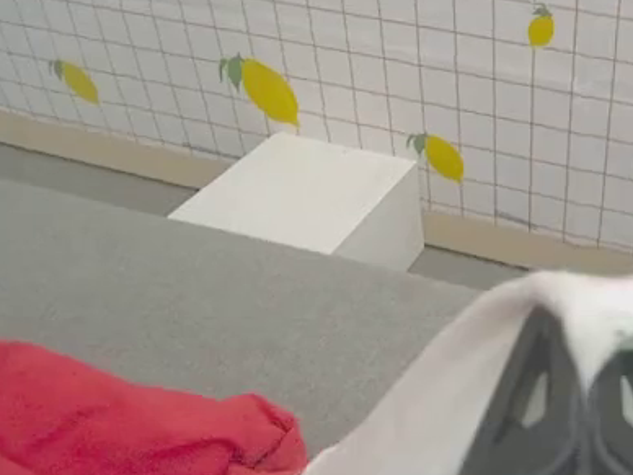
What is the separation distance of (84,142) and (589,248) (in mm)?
858

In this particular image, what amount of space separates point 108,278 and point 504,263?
0.668 m

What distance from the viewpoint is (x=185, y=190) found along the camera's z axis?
138.9 cm

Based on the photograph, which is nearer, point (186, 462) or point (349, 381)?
point (186, 462)

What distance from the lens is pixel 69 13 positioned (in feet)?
4.265

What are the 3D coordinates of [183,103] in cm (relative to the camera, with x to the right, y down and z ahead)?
(-18.5, -19.7, 128.7)

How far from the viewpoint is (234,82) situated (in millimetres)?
1209

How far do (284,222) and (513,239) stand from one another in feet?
1.026

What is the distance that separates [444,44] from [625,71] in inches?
8.98

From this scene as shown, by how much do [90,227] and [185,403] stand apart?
0.281 metres

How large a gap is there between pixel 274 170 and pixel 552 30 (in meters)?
0.427

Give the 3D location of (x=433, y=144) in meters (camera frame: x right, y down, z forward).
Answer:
(0.155, -0.125, 1.083)

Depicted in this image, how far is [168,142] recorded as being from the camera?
4.451 ft

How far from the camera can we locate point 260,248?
605 millimetres

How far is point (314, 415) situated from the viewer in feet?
1.486

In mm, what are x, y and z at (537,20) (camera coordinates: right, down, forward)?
(249, -251, 898)

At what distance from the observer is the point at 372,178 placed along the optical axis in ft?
3.558

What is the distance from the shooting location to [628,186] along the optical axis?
3.123ft

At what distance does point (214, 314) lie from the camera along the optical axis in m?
0.543
